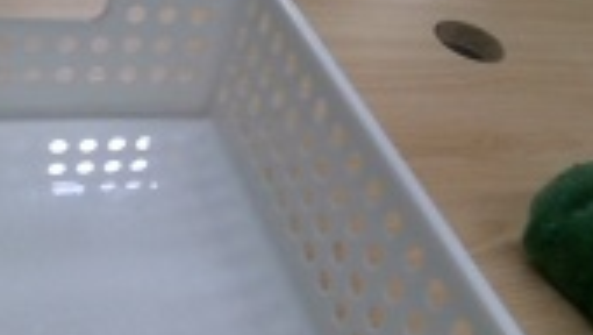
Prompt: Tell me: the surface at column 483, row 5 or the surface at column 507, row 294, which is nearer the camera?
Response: The surface at column 507, row 294

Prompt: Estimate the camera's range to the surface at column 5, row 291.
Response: 26.6 centimeters

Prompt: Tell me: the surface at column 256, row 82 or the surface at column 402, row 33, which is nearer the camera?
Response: The surface at column 256, row 82

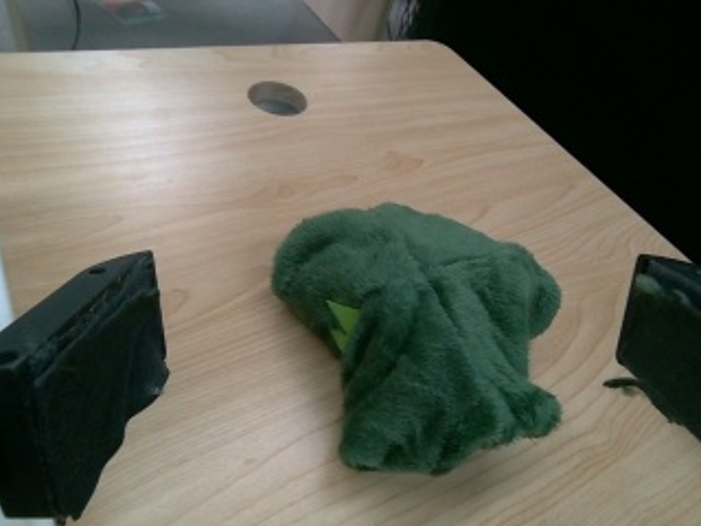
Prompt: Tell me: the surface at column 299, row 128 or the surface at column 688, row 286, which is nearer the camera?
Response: The surface at column 688, row 286

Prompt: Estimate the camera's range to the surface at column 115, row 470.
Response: 18.9 centimeters

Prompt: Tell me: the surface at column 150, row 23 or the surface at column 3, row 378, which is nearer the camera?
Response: The surface at column 3, row 378

